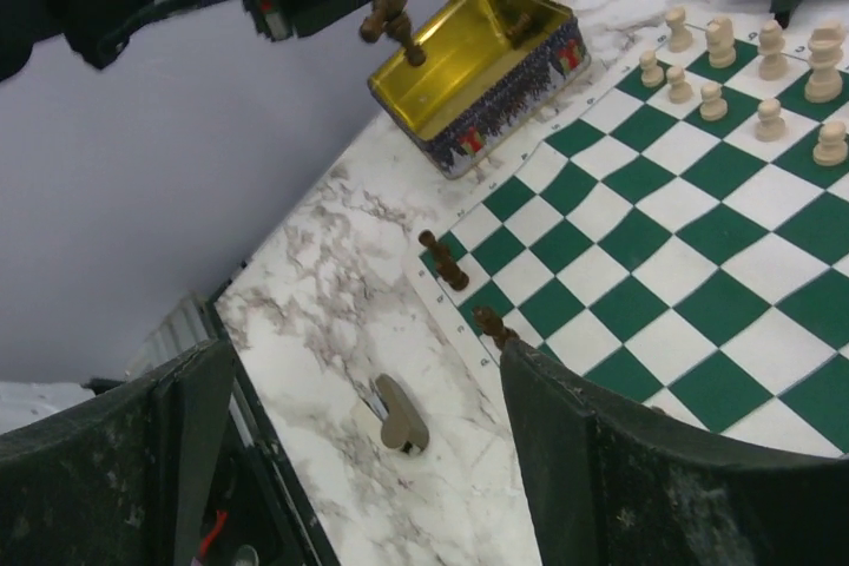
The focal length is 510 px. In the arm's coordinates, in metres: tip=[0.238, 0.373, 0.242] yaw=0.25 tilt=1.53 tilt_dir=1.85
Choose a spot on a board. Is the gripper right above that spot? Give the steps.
Board: at (665, 248)
Where the gripper would land: (585, 511)
Gap right in the image ≈ 0.092 m
Gap up in the image ≈ 0.152 m
Image right, in the arm's axes = (cos(yaw), sin(yaw)) = (cos(0.25), sin(0.25)) = (0.969, 0.247)
Image up, in the arm's axes = (-sin(yaw), cos(yaw)) = (-0.247, 0.969)
Move = gap right × image right + gap up × image up = 0.092 × (0.969, 0.247) + 0.152 × (-0.247, 0.969) = (0.052, 0.170) m
Target = tip + move = (0.238, 0.373) + (0.052, 0.170) = (0.290, 0.543) m
Distance to move = √(0.052² + 0.170²) = 0.178 m
Lined up (within 0.02 m)? 0.178 ≥ 0.02, so no
